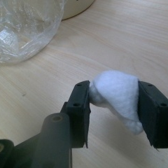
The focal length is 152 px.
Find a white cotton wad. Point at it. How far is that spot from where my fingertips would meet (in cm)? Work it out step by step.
Where the fingertips would meet: at (111, 95), depth ≈ 11.2 cm
White cotton wad: at (119, 94), depth ≈ 8.6 cm
Forward = object depth - fingertip depth = 8.6 - 11.2 = -2.6 cm
Right of the fingertips ≈ 0.2 cm
Down from the fingertips ≈ -0.2 cm
Total distance = sqrt(forward^2 + right^2 + down^2) = sqrt((-2.6)^2 + 0.2^2 + (-0.2)^2) = 2.6 cm
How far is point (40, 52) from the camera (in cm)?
21.5
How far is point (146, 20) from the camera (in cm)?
20.9
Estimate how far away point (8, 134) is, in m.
0.154
